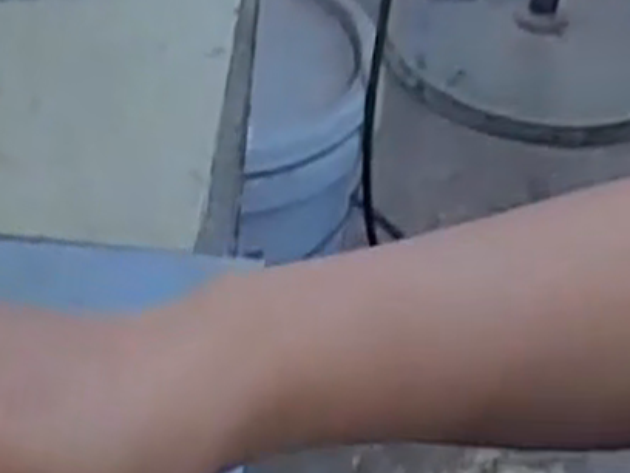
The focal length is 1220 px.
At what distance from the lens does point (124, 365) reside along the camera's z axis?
1.023 feet

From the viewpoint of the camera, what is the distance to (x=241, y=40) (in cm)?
61.8

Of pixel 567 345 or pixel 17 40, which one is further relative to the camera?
pixel 17 40

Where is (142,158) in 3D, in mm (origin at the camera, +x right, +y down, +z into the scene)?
(-76, -35, 537)

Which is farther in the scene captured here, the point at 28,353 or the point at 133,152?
the point at 133,152

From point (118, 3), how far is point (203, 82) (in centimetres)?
7.1

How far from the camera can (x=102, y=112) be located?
552 mm

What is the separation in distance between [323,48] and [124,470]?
830 mm

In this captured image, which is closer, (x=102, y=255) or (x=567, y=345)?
(x=567, y=345)

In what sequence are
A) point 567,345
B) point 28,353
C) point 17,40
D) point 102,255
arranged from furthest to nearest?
point 17,40 → point 102,255 → point 567,345 → point 28,353

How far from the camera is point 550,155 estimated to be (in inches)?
61.78

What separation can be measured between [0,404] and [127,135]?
10.68 inches

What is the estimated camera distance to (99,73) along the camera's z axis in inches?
22.36

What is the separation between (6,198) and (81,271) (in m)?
0.051

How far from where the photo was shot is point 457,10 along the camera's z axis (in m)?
1.693

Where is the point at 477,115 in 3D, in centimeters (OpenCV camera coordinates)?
(20.3, -15.4, 158.1)

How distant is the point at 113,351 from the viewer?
0.315 metres

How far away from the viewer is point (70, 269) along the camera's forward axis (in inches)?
19.60

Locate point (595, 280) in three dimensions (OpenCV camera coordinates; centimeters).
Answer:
(7.6, 1.2, 35.0)

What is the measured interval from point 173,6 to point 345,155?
1.513 ft

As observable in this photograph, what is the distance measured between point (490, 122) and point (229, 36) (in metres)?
1.006

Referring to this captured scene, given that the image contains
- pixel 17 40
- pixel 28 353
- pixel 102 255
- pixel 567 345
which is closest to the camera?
pixel 28 353

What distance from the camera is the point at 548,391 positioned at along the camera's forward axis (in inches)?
13.79
